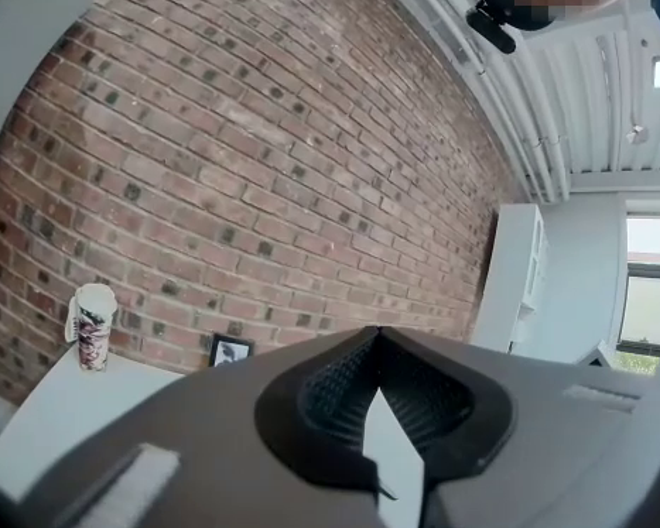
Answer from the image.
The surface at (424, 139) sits 0.774 metres from the camera.
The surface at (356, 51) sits 0.548 metres from the camera.
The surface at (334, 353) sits 0.090 metres from the camera.
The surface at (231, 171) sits 0.498 metres from the camera.
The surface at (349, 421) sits 0.090 metres from the camera.
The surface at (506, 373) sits 0.057 metres from the camera.
